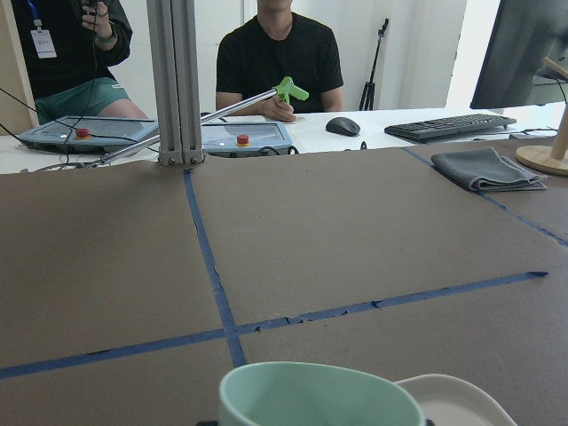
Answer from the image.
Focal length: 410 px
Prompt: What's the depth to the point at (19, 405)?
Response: That's 26.0cm.

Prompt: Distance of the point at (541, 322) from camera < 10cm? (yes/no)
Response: No.

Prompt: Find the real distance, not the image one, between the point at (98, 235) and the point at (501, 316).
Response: Best guess: 40.6cm.

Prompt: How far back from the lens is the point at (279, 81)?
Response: Estimated at 155.7cm.

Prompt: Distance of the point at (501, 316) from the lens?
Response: That's 35.5cm.

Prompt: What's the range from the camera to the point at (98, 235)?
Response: 45.0cm from the camera.

